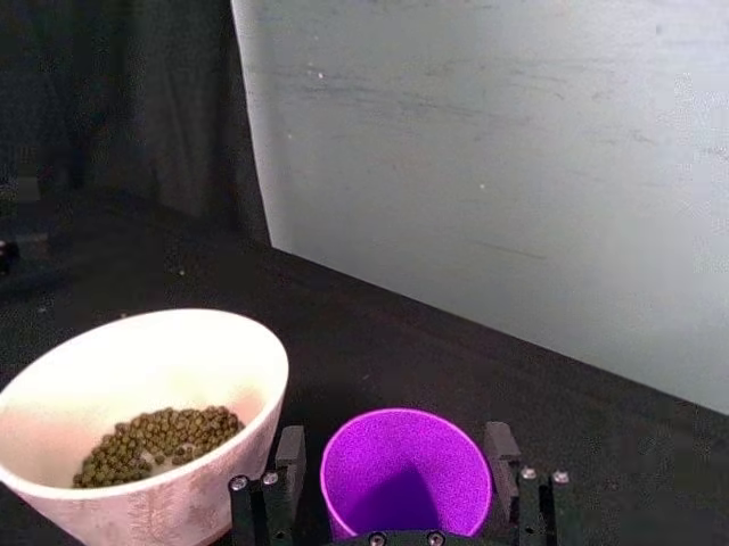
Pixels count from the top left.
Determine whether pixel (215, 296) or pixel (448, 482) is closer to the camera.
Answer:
pixel (448, 482)
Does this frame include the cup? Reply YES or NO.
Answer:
YES
